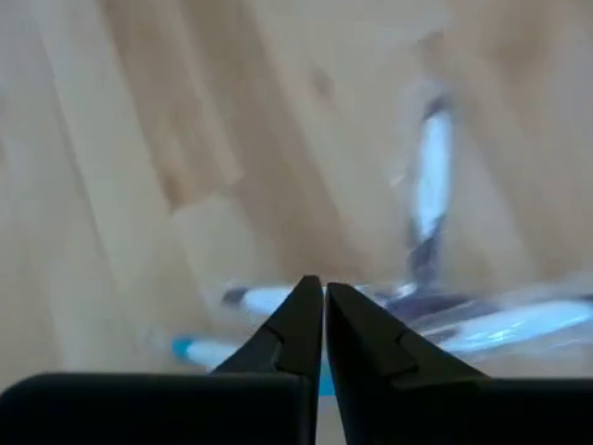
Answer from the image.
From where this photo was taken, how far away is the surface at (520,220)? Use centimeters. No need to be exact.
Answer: Roughly 19 centimeters.
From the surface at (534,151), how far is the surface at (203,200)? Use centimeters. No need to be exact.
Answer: Close to 16 centimeters.
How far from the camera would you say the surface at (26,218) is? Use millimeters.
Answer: Depth: 230 millimeters.
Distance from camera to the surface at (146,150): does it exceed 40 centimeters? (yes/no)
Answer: no
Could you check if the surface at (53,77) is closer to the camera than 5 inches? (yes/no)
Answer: no
